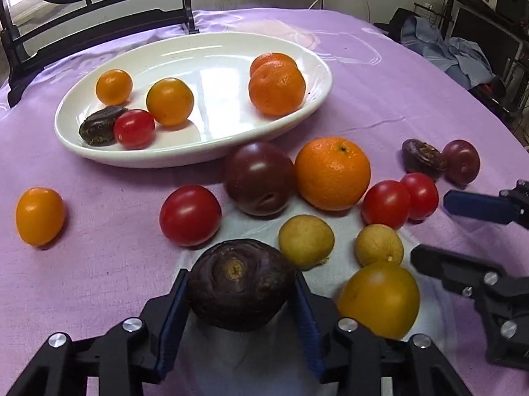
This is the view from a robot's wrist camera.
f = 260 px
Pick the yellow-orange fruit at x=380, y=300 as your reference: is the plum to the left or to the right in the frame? Left.
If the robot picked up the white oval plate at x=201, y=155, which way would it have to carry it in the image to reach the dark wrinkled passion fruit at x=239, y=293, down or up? Down.
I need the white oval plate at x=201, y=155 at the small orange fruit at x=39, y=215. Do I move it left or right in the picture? Left.
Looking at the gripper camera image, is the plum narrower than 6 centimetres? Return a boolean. True
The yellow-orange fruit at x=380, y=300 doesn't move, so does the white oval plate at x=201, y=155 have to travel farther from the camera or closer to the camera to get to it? Closer.
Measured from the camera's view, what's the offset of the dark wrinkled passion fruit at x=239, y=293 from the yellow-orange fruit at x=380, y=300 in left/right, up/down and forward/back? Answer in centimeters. 5.4 centimetres left, then 0.3 centimetres up, then 1.2 centimetres forward.
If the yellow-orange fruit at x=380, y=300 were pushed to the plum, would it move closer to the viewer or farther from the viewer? Farther.
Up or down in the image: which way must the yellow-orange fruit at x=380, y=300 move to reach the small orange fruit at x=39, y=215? Up.
